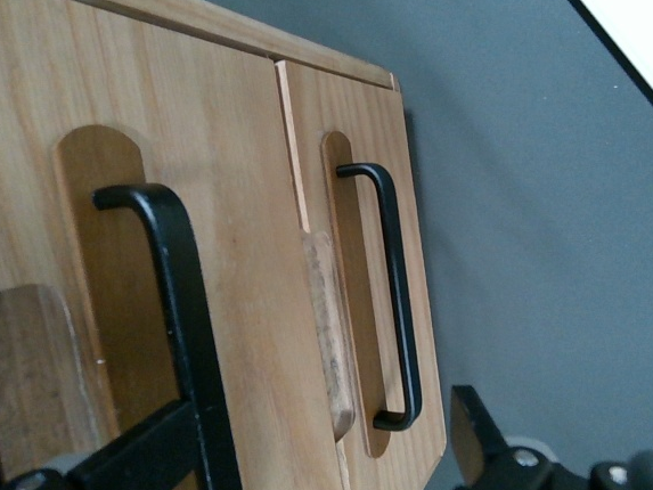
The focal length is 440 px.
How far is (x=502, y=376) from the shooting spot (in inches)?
14.52

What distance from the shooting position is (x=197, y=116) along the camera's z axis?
0.624ft

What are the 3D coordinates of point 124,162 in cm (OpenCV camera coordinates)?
(-7.2, -2.9, 15.9)

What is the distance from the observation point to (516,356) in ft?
1.177

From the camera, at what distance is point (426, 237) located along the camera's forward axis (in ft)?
1.257

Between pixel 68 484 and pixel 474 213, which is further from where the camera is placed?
pixel 474 213

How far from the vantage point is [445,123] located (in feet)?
1.165

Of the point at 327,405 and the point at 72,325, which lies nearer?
the point at 72,325

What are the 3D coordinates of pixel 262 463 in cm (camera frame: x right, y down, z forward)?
(-3.0, 10.2, 20.5)

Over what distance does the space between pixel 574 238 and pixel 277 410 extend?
9.75 inches

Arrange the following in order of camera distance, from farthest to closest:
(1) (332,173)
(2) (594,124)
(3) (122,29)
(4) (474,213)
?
(4) (474,213)
(2) (594,124)
(1) (332,173)
(3) (122,29)

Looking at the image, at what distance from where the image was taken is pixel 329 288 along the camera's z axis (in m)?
0.260

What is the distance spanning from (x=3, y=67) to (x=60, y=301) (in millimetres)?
71

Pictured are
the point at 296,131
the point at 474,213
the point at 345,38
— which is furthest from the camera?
the point at 345,38

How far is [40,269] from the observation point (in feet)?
0.443

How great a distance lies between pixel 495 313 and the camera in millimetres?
362

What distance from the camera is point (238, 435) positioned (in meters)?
0.195

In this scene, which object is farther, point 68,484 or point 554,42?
point 554,42

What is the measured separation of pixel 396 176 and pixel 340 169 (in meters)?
0.085

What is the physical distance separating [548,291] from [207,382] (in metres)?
0.285

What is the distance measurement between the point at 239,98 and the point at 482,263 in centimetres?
24.2

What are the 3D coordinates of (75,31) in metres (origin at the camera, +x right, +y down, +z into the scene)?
(-0.084, -0.072, 0.150)

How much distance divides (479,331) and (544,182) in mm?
135
